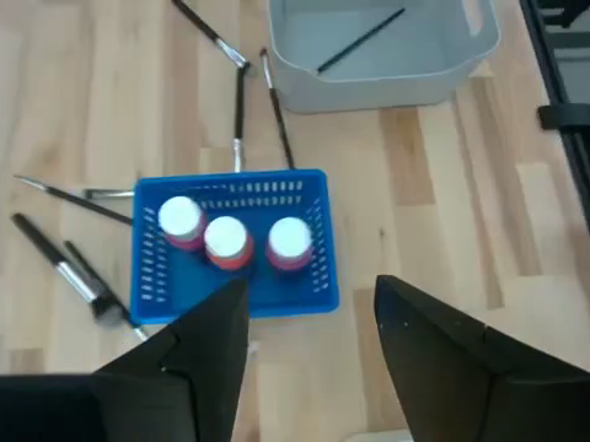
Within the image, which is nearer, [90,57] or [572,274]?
[572,274]

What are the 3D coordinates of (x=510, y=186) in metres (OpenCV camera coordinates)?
(0.210, -0.034, 0.394)

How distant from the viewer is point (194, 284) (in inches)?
13.71

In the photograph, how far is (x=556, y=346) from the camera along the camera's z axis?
0.351 metres

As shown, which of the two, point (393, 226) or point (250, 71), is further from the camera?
point (250, 71)

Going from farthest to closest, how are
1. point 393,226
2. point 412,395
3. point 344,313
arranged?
point 393,226, point 344,313, point 412,395

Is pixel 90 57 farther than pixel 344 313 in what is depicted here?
Yes

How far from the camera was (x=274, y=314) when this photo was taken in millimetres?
290

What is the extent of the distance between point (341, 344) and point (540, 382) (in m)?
0.303

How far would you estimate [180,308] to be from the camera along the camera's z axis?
1.117 feet

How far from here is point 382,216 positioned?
1.238 ft

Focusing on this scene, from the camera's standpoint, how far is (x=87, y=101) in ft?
1.299

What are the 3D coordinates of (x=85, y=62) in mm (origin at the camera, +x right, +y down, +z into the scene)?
(-220, -167, 409)

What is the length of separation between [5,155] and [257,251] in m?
0.264

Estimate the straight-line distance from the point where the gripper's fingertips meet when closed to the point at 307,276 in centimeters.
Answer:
24.7

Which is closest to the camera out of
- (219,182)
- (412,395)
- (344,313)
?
(412,395)

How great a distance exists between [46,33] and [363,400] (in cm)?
48.6

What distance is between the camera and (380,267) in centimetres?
36.3

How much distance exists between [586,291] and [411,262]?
162 mm

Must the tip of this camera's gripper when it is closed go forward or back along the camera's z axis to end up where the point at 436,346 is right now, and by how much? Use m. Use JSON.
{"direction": "back", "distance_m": 0.036}

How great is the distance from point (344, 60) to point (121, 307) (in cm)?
32.9

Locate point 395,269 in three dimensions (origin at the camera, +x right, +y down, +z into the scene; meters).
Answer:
(0.090, 0.044, 0.363)

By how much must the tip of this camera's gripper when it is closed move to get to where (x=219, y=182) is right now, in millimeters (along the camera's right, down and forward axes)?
(-68, -52, 213)

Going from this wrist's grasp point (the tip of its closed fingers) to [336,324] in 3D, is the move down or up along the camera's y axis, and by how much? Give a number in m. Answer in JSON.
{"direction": "down", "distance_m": 0.070}

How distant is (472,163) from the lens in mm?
399

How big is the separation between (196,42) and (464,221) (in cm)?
33.1

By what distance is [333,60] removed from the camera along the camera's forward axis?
420 millimetres
